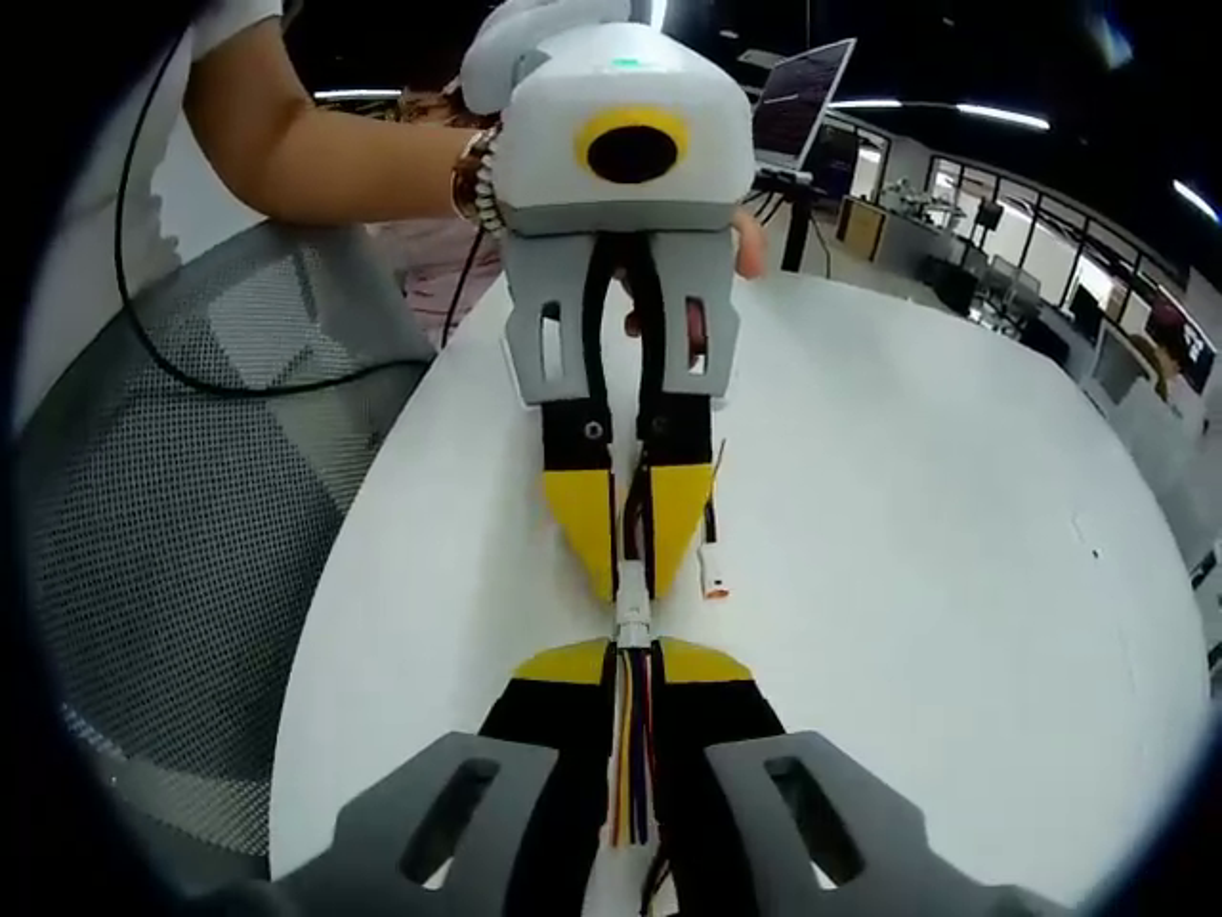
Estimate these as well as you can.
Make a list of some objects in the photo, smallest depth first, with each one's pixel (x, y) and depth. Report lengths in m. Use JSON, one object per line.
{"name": "white wire connector", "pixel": [632, 621], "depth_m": 0.129}
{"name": "white wire connector", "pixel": [715, 585], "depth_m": 0.169}

